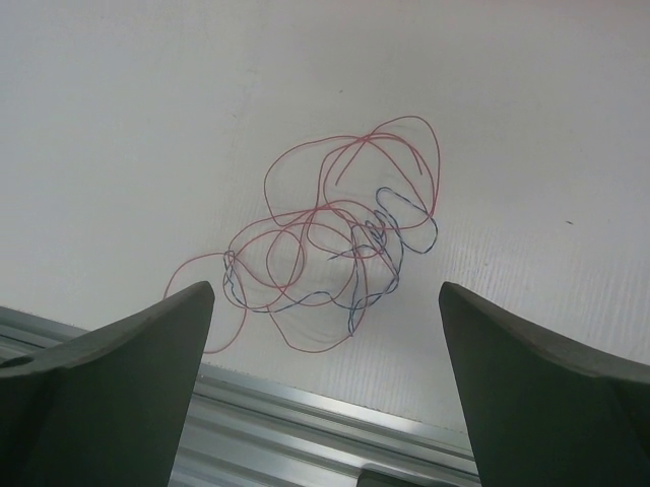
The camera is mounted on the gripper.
Given the point at 2,178 and the point at 583,225, the farther one from the lens is the point at 2,178.
Of the point at 435,332 and the point at 79,278, the camera is closer to the point at 435,332.
Along the camera's viewing axis, the point at 407,242 is 12.8 inches out.
The camera's distance to the point at 462,81 comes out to 12.7 inches.
Going straight from the point at 594,283 to the point at 407,242 covers 5.7 inches.
The camera is separated from the point at 594,283 by 11.8 inches.
From the point at 2,178 to the point at 435,332 it is 17.8 inches.
